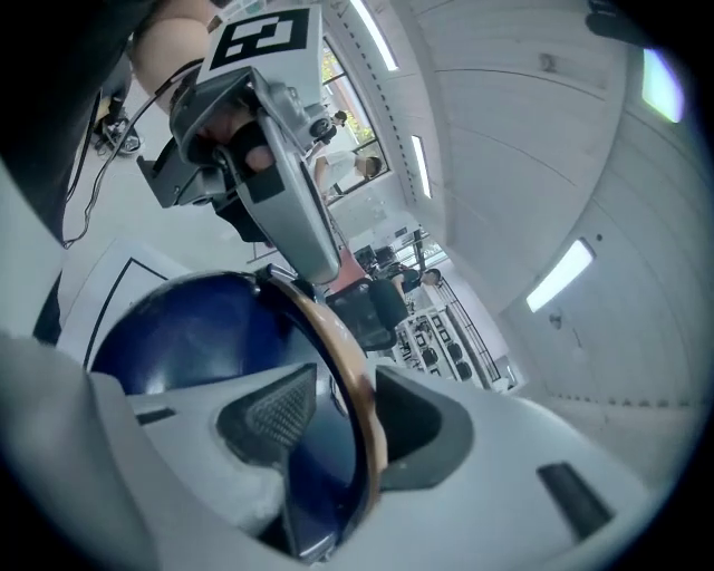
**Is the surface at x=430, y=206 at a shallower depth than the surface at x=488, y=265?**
No

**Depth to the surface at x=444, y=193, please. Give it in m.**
2.41

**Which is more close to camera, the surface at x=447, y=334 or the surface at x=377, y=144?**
surface at x=447, y=334

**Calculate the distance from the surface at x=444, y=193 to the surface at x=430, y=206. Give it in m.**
1.04

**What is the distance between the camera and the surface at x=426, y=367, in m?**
2.42

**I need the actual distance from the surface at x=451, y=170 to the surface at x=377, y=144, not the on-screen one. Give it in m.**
2.11

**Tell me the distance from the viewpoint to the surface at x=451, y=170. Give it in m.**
2.05

